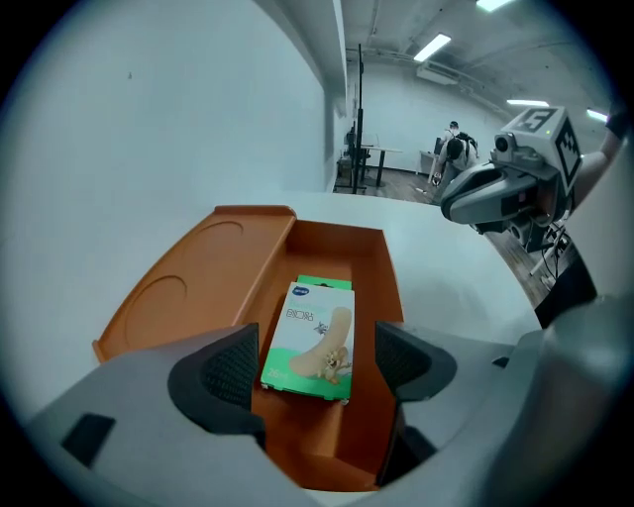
Quick one: depth of point (303,355), in inches?

The scene depth at point (303,355) is 4.6 in.

Quick one: depth of point (328,145), in inches?

The scene depth at point (328,145) is 61.0 in.

Quick one: depth of point (251,136), in inches?

The scene depth at point (251,136) is 10.8 in.

Quick one: depth of point (347,313), in inches?

The scene depth at point (347,313) is 5.9 in.

Quick one: depth of point (428,160), in inches?

The scene depth at point (428,160) is 130.0 in.

